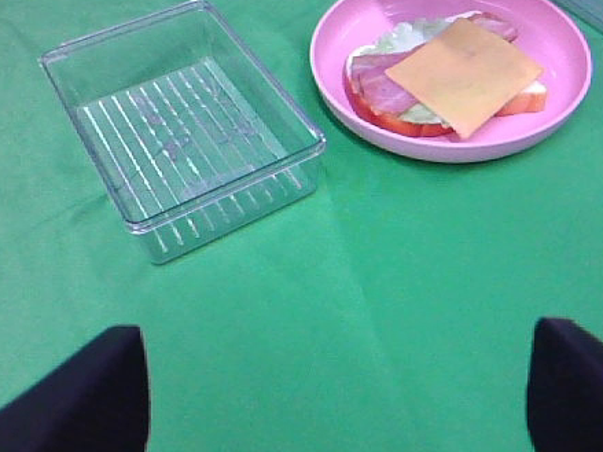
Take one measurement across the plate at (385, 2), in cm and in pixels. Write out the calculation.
Actual size ≈ 20.9 cm
Opposite edges: (311, 65), (591, 65)
Size in the image = 591 - 311 = 280 px
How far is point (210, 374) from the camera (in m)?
0.383
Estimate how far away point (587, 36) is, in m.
0.577
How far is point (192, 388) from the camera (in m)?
0.378
